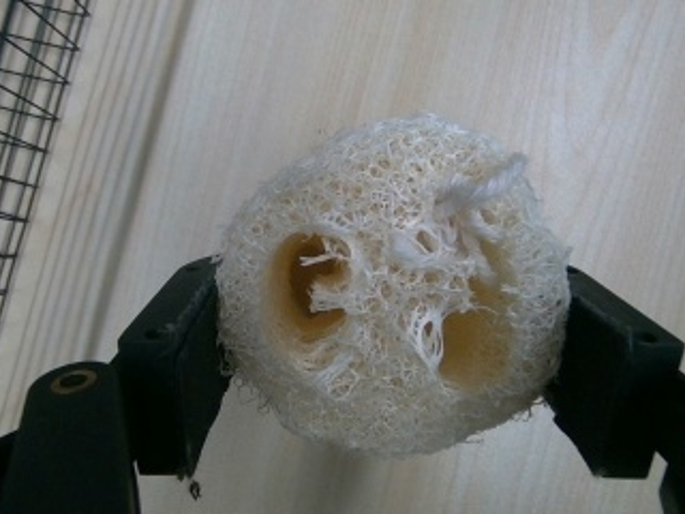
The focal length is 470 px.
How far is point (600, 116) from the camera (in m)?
0.17
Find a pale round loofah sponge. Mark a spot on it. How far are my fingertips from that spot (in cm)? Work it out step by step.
Where the fingertips would meet: at (373, 288), depth ≈ 11.4 cm
Pale round loofah sponge: at (392, 275), depth ≈ 7.8 cm
Ahead = object depth - fingertip depth = 7.8 - 11.4 = -3.6 cm
Right of the fingertips ≈ 0.0 cm
Down from the fingertips ≈ -0.4 cm
Straight-line distance = sqrt(ahead^2 + right^2 + down^2) = sqrt((-3.6)^2 + 0.0^2 + (-0.4)^2) = 3.6 cm
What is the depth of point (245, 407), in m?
0.17
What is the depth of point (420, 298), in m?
0.08
